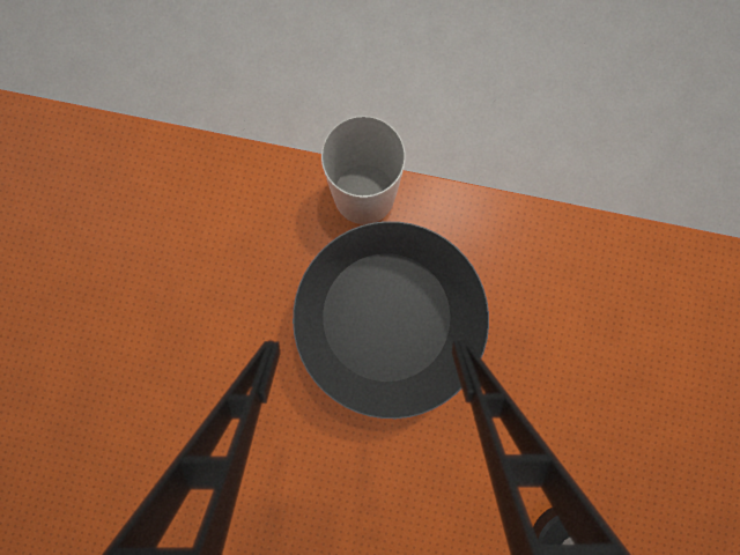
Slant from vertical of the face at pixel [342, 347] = 90°
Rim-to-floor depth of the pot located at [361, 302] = 4 in
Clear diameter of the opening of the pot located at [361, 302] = 7 in
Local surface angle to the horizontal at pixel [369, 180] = 0°
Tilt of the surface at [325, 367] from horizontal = 77°
